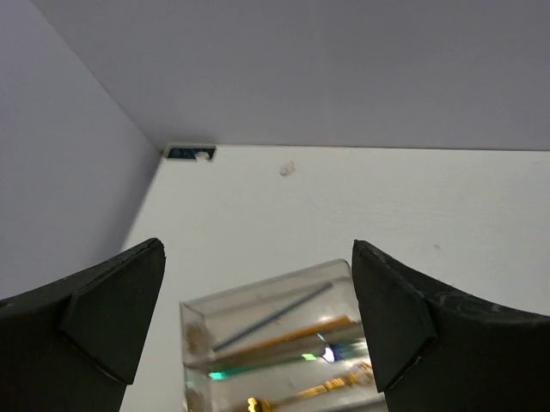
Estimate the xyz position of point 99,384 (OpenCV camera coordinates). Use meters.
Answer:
(-0.048, 0.050, 0.095)

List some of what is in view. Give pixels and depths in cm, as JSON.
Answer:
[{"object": "blue chopstick", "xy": [274, 316], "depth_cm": 46.7}]

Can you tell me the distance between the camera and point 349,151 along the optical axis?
568mm

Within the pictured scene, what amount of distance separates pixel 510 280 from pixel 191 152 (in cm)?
55.7

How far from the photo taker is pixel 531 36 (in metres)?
0.35

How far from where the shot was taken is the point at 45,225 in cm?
50.0

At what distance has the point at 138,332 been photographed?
0.399 ft

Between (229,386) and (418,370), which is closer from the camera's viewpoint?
(418,370)

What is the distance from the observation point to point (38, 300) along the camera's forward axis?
7.9cm

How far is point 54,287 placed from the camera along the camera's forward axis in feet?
0.30

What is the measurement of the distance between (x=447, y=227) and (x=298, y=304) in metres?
0.23

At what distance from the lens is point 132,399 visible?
0.46m

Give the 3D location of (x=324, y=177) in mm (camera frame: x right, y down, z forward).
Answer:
(92, -53, 557)

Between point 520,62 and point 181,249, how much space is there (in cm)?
52.3

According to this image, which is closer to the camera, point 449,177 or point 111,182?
point 449,177

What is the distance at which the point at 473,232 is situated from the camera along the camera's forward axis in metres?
0.45

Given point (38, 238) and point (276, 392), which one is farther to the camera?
point (38, 238)

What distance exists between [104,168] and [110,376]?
566 millimetres
